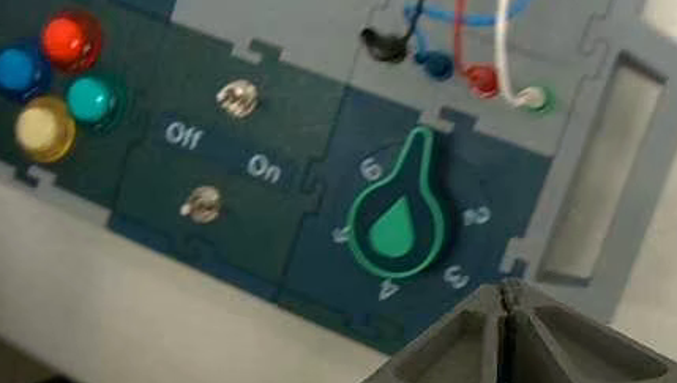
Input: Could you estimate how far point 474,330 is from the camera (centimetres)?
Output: Maybe 10.6 cm.
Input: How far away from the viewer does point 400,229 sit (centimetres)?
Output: The depth is 28.0 cm.
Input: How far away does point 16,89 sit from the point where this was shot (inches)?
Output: The depth is 14.8 in.
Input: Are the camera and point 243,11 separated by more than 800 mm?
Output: no
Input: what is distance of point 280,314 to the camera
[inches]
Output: Depth: 16.4 in.
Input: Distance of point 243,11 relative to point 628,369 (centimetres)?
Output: roughly 28.0 cm
